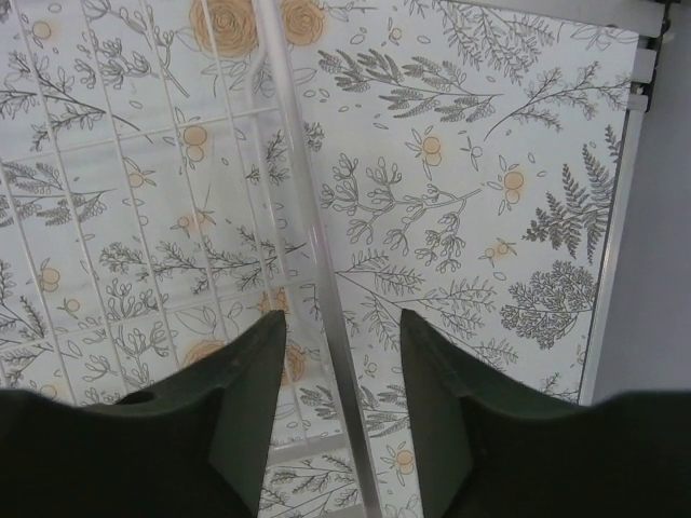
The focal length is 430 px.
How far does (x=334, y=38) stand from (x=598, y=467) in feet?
0.837

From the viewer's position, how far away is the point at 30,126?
22.9cm

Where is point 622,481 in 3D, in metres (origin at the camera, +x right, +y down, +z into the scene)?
(0.023, 0.018, 0.035)

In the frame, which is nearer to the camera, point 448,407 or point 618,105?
point 448,407

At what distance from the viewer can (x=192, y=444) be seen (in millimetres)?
61

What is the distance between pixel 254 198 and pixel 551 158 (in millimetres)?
187

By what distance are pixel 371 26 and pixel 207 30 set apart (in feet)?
0.305

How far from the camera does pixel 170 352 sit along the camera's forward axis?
254 mm

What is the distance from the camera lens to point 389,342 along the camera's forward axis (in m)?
0.270

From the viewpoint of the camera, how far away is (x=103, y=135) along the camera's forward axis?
0.234m

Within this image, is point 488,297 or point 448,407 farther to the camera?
point 488,297

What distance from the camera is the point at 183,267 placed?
0.249 metres

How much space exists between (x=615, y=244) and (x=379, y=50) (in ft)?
0.655

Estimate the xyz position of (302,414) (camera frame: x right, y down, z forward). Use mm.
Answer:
(-27, 96, 269)

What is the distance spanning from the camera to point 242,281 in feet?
0.832

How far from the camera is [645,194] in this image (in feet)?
0.939

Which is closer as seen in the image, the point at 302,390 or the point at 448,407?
the point at 448,407

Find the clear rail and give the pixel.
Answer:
(308, 205)
